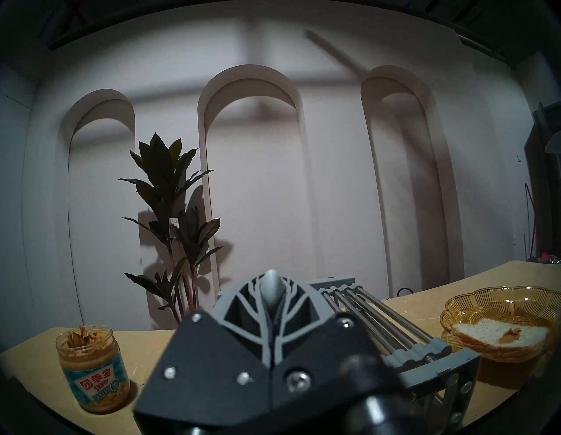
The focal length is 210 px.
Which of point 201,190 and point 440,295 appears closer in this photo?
point 440,295

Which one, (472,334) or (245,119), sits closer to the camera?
(472,334)

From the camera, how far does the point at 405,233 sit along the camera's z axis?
1784 millimetres

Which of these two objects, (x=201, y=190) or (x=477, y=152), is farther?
(x=477, y=152)

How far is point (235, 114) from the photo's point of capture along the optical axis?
172.9cm

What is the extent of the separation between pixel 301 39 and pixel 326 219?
151.5 centimetres

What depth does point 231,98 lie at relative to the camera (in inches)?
68.22

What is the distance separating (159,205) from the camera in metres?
1.227

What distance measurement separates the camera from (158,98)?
149.3cm

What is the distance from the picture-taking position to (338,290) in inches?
11.70

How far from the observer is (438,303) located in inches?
13.78

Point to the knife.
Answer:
[271, 294]

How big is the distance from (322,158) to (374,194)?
0.478m

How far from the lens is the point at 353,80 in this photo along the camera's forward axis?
1.625 m

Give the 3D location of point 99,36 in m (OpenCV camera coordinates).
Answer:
(-1.699, -1.730, 1.485)

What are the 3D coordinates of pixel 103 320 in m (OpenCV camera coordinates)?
(-1.441, 0.880, 1.535)

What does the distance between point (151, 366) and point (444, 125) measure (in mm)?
2427

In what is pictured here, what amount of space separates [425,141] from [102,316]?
328.3 cm
